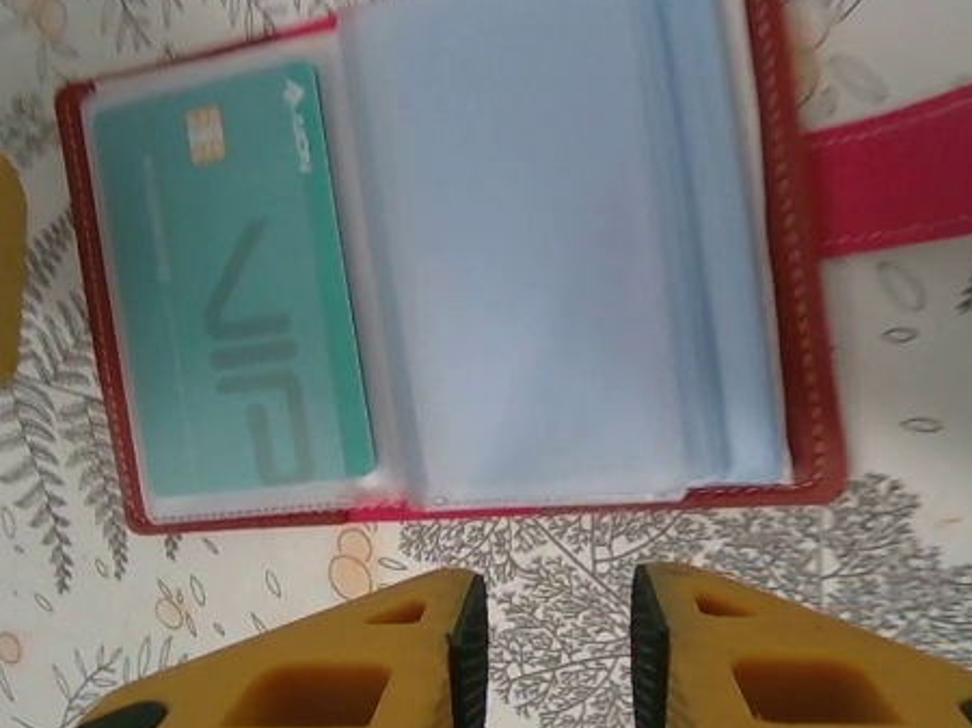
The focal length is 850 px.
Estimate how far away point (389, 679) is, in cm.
6.9
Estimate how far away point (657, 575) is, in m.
0.087
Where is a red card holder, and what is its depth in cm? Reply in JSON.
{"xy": [953, 165], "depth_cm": 12.7}
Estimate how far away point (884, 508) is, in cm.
14.6
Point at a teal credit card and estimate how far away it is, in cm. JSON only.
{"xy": [214, 182], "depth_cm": 17.9}
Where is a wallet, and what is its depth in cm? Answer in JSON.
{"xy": [469, 245], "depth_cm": 16.0}
